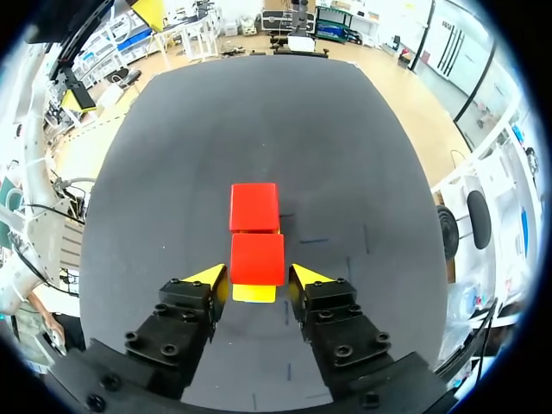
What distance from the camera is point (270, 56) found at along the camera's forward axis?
409 millimetres

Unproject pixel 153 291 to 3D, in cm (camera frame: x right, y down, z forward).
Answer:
(-15.0, 12.3, 19.1)

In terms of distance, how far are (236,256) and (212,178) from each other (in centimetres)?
17.9

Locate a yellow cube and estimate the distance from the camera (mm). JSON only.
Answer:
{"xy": [254, 294], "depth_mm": 114}

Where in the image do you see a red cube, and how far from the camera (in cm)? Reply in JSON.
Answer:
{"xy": [257, 260], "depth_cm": 9.8}

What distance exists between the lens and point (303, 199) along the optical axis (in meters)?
0.239

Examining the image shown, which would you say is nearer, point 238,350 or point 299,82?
point 238,350

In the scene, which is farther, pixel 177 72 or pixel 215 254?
pixel 177 72

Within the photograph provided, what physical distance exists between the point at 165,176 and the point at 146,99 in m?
0.305

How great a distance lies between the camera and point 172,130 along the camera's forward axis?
0.300m

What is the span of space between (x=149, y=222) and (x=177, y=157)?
0.116 meters

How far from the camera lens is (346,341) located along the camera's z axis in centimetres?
4.3

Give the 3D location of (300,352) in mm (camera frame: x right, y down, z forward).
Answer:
(43, 182, 161)

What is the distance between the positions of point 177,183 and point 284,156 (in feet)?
0.548

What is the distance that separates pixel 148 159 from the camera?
0.275 m

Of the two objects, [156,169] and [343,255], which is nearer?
[343,255]

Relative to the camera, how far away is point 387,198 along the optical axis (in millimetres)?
234

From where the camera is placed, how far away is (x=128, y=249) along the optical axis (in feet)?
0.700

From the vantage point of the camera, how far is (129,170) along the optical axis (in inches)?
10.62
